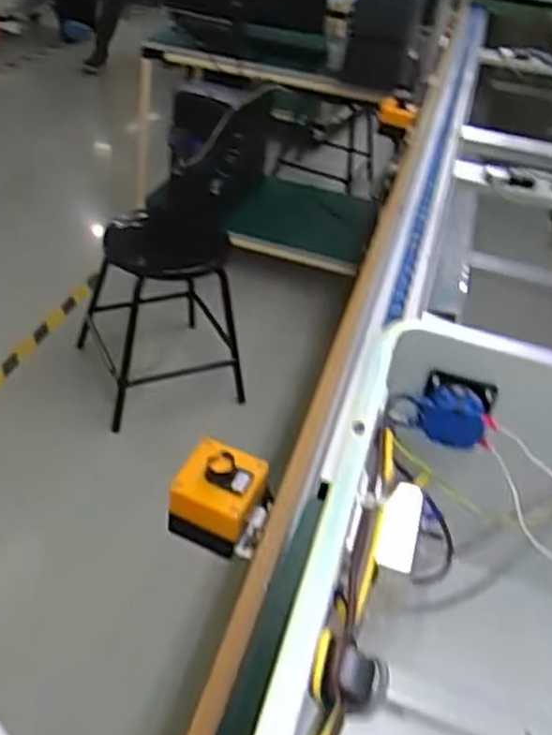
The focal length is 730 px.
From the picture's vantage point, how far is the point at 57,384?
1958 millimetres

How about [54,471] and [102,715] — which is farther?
[54,471]

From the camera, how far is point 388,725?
535 mm

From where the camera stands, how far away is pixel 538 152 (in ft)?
5.92

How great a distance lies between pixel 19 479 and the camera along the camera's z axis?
6.069ft

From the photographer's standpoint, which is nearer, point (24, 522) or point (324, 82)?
point (24, 522)

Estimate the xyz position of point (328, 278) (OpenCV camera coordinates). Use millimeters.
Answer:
(162, -282, 2290)

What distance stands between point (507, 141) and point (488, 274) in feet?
1.25

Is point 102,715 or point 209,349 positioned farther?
point 209,349

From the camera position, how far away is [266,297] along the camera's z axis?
7.266 ft

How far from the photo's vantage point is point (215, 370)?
6.368 ft

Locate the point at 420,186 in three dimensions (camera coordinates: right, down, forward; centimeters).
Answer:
(25.7, -32.5, 130.2)

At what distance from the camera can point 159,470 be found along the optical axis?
1.88m

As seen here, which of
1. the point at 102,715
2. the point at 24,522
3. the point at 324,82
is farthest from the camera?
the point at 324,82

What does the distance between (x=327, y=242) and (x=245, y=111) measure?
51.3cm

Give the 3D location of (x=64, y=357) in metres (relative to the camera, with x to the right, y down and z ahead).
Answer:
(-0.598, -0.030, 2.032)

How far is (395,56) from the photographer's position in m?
1.74

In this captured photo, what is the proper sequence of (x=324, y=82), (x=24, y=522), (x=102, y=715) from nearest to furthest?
(x=102, y=715)
(x=24, y=522)
(x=324, y=82)

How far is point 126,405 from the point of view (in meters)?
1.92

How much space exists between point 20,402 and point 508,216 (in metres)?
1.50

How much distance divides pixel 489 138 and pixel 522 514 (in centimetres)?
157.1

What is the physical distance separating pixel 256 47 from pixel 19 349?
46.07 inches

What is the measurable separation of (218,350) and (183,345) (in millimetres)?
106
